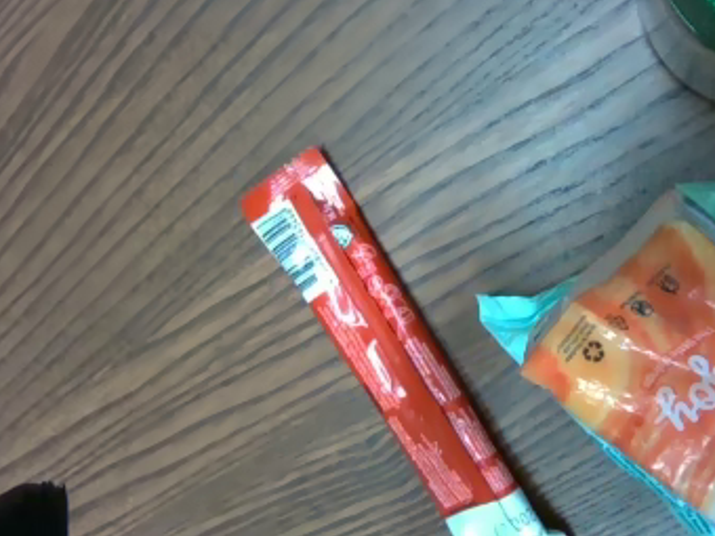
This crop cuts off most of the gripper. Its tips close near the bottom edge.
how much further does the gripper need to advance to be level with the red packet at (301, 211)
In millimetres, please. A rough figure will do.
136
which way to nudge the arm for the red packet at (301, 211), left or right
left
